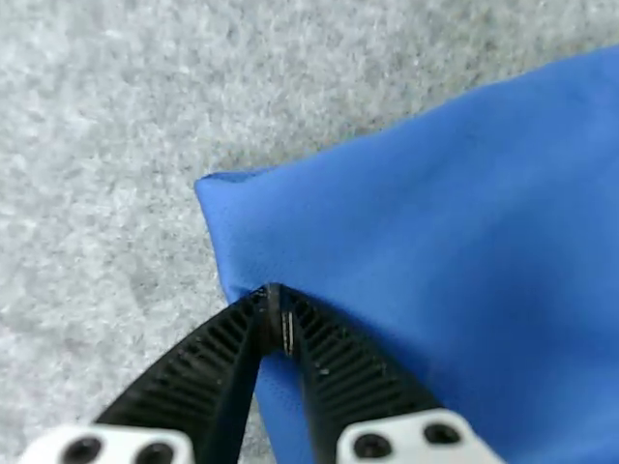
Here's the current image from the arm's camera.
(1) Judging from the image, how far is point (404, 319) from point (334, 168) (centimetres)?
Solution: 4.6 cm
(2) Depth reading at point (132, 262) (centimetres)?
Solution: 12.0 cm
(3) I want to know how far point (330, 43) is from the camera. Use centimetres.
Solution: 11.5 cm
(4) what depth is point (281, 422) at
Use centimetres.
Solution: 12.4 cm
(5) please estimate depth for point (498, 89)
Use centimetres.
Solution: 11.4 cm
